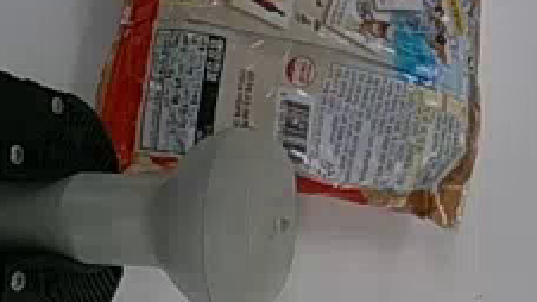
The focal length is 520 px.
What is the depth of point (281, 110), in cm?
26.2
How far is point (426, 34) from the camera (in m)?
0.293
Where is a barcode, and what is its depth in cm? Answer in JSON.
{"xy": [295, 112], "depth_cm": 26.4}
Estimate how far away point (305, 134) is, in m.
0.268
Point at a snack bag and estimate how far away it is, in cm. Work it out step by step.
Pixel: (300, 36)
Edges: (120, 34), (478, 97)
Size in pixels = sqrt((478 - 120)^2 + (97 - 34)^2) = 364 px
True size: about 20.2 cm
Depth = focal length * true size / size in pixels = 520 * 20.2 / 364 = 28.9 cm
